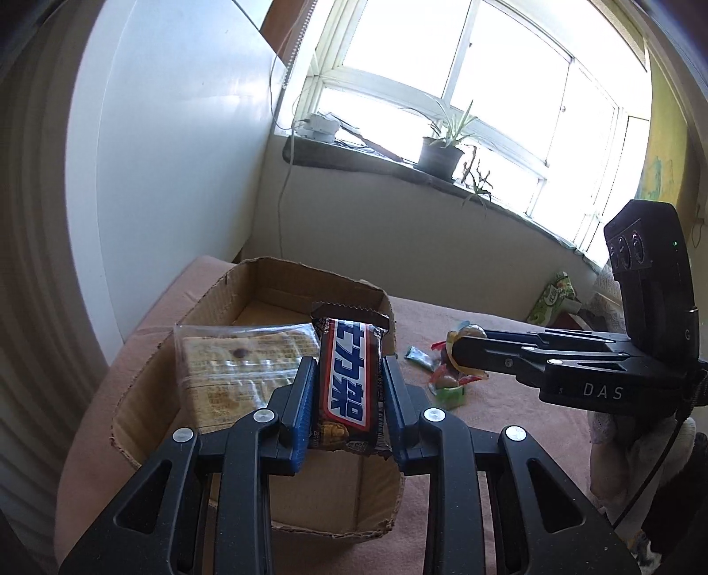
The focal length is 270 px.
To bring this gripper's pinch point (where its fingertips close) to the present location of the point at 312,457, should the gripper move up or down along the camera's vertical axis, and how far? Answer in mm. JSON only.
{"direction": "down", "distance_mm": 89}

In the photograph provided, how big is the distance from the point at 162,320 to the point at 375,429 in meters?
0.267

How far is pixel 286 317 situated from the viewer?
1.036ft

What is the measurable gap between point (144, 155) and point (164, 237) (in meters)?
0.116

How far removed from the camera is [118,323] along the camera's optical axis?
0.639ft

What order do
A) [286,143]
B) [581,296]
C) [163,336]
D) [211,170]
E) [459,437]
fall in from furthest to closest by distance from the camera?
[581,296] > [286,143] > [211,170] > [163,336] > [459,437]

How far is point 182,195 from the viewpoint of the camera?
0.288 m

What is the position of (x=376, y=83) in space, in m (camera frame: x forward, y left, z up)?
(1.126, -0.151, 1.114)

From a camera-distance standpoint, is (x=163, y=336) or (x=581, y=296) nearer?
(x=163, y=336)

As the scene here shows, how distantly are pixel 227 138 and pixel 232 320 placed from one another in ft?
1.032

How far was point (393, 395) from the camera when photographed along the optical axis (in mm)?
90

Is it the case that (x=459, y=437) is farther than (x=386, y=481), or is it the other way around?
(x=386, y=481)

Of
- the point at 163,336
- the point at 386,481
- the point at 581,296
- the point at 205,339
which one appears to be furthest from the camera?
the point at 581,296

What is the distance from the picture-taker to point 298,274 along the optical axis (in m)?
0.312

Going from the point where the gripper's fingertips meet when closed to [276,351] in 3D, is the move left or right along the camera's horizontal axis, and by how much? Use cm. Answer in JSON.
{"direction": "left", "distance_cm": 5.2}

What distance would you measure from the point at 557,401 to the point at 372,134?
1.499 meters

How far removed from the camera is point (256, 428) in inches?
2.79

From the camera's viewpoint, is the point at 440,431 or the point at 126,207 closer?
the point at 440,431

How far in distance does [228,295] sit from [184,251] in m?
0.152

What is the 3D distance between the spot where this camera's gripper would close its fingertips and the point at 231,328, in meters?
0.104

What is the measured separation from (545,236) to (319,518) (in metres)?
1.115

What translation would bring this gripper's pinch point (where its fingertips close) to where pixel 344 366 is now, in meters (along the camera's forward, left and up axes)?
(-0.022, 0.002, 0.005)

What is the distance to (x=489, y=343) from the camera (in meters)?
0.138

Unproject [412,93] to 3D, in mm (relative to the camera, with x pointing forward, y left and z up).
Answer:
(1160, -350, 1094)

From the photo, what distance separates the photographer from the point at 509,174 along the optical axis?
4.703 feet

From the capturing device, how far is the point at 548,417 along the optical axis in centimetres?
27.3

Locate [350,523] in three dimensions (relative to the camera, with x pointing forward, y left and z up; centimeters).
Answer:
(13.8, -0.2, -15.9)
